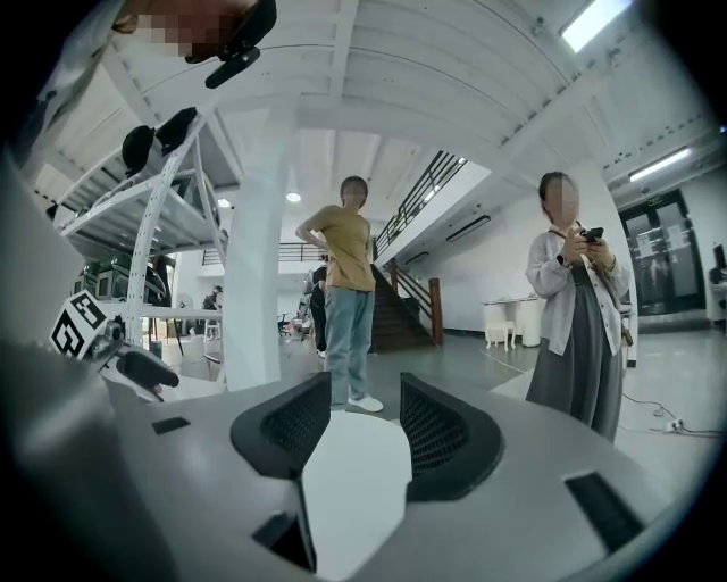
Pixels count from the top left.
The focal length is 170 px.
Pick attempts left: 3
Query: For this image, determine the depth of the spot at (x=428, y=180). I need it in metres. A rough figure will do. Format: JSON
Result: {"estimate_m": 3.3}
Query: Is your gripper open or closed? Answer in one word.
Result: Open
Query: Estimate depth: the spot at (x=443, y=355). I need it in metres. A rough figure will do. Format: JSON
Result: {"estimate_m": 2.4}
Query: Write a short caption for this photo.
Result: People standing in a bright workshop
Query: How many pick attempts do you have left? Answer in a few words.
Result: 3 attempts
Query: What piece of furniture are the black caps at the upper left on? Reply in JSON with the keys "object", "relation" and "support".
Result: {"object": "black caps", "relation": "on", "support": "white shelving unit"}
Query: Identify the one closer to the camera: the point seen at (x=260, y=263) or the spot at (x=456, y=257). Format: JSON
Result: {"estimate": "point seen at (x=260, y=263)"}
Query: Between the point seen at (x=260, y=263) and the spot at (x=456, y=257), how far is it, in metres? A rough figure will do. Format: JSON
Result: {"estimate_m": 4.3}
